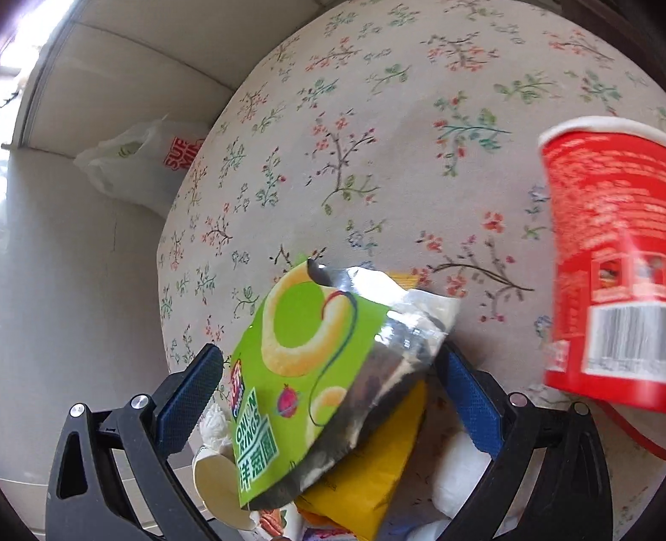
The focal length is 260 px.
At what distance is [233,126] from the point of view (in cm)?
24.9

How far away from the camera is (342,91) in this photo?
0.165 metres

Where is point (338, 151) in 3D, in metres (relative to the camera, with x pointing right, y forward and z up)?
(0.004, 0.160, 0.078)

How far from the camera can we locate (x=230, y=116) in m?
0.260

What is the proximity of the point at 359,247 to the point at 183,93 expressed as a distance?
0.773 metres

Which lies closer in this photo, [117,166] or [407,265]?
[407,265]

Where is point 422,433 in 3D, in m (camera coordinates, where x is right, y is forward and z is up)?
(0.046, 0.110, -0.084)

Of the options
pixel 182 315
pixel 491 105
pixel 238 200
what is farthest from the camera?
pixel 182 315

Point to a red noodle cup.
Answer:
[610, 269]

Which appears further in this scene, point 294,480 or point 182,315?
point 182,315

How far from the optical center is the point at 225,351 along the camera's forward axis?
0.669 ft

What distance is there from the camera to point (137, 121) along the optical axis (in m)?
0.505

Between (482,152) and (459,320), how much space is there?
3.41 inches

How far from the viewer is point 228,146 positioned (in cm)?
24.6

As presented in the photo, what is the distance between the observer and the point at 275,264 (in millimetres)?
179

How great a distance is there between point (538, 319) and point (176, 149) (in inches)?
28.61

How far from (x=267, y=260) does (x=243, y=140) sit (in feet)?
0.453

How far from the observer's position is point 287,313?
120 mm

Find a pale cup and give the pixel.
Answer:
(219,489)

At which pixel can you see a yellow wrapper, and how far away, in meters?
(368, 472), 0.077 meters
